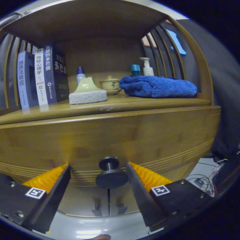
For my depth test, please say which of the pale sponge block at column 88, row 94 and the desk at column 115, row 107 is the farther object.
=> I think the pale sponge block.
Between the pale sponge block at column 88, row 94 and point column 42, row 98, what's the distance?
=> My estimate is 21.3 centimeters.
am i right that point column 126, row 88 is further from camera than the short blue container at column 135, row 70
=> no
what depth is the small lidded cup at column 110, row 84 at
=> The depth is 36.7 centimeters.
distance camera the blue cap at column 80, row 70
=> Its depth is about 33.9 centimeters.
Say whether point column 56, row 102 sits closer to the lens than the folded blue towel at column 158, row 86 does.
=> no
